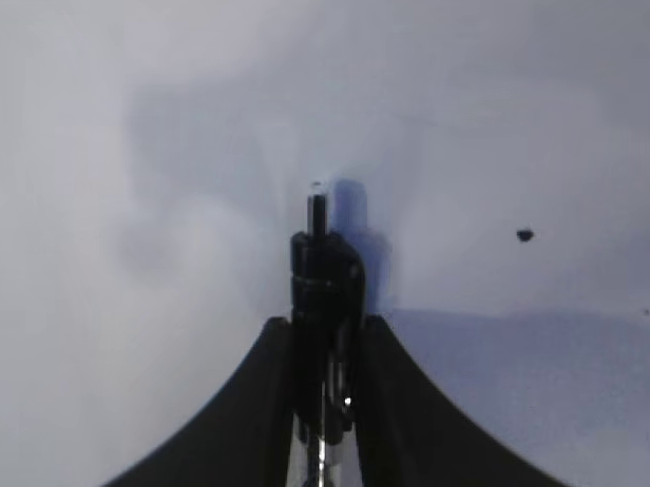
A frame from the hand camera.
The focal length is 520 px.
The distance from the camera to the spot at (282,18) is 10.2 centimetres.
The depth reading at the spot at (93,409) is 15.6 centimetres.
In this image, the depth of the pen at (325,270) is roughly 11.0 centimetres.
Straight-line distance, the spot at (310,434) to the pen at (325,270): 3.9 centimetres.
